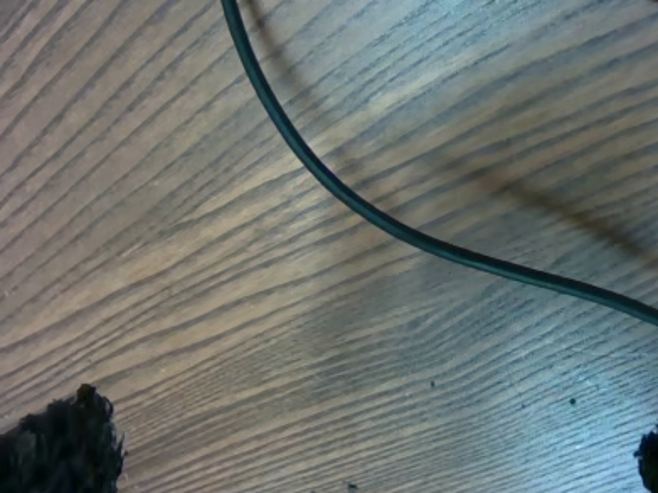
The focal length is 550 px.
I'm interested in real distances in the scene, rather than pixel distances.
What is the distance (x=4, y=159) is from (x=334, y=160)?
135 millimetres

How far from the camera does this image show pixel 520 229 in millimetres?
173

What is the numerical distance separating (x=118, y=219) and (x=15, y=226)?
1.92 inches

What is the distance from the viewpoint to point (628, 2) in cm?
14.4

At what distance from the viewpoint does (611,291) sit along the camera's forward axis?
16.3 centimetres

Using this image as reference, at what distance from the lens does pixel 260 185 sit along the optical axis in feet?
0.646

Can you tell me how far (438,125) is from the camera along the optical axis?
17.1 centimetres

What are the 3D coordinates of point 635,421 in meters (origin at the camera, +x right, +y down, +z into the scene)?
(0.106, 0.061, 0.180)

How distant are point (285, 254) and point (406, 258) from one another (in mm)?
45

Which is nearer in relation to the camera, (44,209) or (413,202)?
(413,202)

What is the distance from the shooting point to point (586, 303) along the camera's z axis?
0.173 meters

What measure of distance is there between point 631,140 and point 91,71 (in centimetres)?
18.6

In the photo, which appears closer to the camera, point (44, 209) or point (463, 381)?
point (463, 381)

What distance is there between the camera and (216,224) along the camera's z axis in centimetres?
20.7

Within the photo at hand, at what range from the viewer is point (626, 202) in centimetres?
16.0

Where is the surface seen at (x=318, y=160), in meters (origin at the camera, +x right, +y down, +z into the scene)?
(-0.003, -0.028, 0.178)

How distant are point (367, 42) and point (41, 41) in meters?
0.122

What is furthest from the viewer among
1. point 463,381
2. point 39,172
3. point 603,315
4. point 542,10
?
point 39,172

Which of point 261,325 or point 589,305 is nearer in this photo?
point 589,305

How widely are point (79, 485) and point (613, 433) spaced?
170mm

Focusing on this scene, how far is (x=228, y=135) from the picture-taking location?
7.68 inches

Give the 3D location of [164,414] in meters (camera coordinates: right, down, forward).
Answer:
(-0.069, 0.071, 0.244)

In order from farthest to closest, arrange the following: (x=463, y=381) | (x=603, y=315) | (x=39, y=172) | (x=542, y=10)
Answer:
(x=39, y=172) → (x=463, y=381) → (x=603, y=315) → (x=542, y=10)
